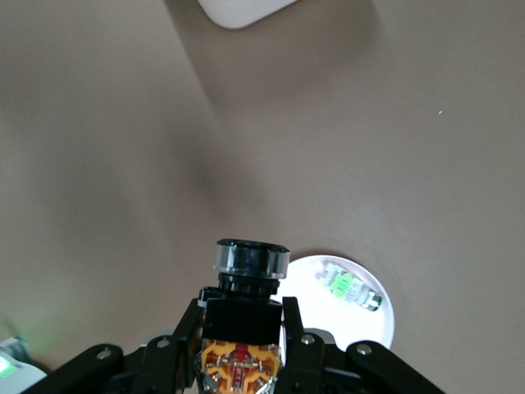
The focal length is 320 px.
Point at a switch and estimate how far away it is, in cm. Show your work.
Pixel: (242, 315)
Edge pixels: (203, 314), (280, 320)
Size in the image = √((280 − 203)² + (320 − 314)²) = 77 px
Physical size ≈ 3.2 cm
Depth = focal length × physical size / size in the image = 320 × 3.2 / 77 = 13.3 cm
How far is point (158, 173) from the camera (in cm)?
46.2
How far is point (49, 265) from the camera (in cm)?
48.5
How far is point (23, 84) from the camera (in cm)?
47.8
